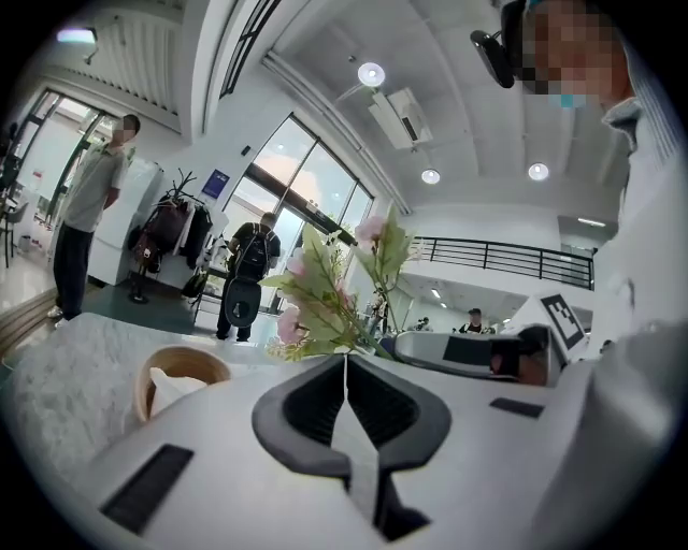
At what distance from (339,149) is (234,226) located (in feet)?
10.734

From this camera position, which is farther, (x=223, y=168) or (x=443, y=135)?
(x=443, y=135)

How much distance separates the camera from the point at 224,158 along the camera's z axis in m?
2.048

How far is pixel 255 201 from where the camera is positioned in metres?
2.926

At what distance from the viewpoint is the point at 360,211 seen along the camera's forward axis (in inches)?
196.83

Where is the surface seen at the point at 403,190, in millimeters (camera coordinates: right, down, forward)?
(2362, -3286, 5736)

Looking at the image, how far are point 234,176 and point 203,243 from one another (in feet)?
4.260

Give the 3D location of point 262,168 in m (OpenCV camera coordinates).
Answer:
(-1.655, -2.199, 2.804)

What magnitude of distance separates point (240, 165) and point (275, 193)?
93.7cm

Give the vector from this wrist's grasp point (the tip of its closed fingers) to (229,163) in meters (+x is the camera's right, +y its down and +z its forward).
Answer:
(-1.969, -1.970, 2.036)

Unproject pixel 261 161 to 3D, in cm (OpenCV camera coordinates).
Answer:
(-167.3, -232.6, 274.6)

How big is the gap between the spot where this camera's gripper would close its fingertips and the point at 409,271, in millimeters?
5212

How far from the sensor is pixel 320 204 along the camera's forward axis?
3954mm

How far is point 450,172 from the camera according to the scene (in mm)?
4288

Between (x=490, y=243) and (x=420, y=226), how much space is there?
90.97 inches

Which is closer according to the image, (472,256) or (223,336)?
(223,336)

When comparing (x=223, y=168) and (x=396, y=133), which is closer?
(x=223, y=168)

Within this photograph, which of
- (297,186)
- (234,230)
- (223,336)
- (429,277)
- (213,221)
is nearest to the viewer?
(223,336)

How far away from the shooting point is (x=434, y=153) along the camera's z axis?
3.945 meters

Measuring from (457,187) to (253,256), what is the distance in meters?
6.372

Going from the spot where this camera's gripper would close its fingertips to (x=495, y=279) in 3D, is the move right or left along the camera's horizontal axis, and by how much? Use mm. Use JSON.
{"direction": "right", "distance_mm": 3875}

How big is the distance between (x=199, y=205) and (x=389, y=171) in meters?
5.371

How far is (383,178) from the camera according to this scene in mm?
4547

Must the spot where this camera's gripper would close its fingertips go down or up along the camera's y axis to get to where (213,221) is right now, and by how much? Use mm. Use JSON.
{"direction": "up", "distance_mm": 871}

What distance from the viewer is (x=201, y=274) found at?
6.629ft

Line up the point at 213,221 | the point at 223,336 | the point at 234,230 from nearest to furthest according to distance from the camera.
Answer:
the point at 223,336
the point at 213,221
the point at 234,230

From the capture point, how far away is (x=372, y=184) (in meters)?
4.645
